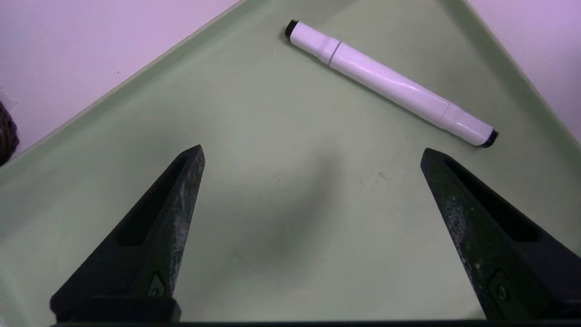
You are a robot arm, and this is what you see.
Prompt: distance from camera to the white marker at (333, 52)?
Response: 19.0 cm

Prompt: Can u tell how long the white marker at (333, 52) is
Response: 15.1 cm

